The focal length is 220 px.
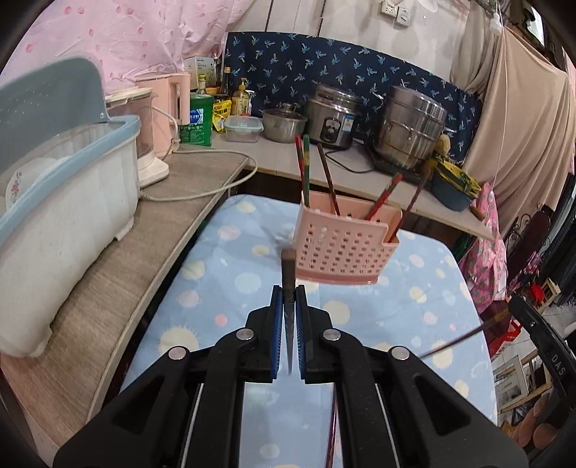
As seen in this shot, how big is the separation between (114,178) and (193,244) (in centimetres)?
22.9

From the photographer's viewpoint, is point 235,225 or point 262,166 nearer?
point 235,225

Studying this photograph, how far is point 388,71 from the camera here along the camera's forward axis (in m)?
0.804

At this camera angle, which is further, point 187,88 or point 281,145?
point 281,145

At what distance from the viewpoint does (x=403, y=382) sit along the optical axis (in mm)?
47

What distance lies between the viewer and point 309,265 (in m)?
0.382

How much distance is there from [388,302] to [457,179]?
62.6 cm

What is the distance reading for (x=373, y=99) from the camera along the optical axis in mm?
935

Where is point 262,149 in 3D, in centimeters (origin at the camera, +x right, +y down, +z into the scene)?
(-9.3, -29.8, 74.8)

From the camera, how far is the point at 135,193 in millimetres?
289

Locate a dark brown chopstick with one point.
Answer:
(288, 274)

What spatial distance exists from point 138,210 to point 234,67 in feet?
3.307

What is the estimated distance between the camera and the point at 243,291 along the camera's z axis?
14.09 inches

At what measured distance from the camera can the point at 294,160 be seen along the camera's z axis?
0.725 metres

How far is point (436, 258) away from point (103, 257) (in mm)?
754

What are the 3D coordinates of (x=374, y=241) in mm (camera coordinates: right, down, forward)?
(139, 12, 342)

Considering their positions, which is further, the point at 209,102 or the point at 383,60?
the point at 383,60

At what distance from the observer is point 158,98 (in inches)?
16.88
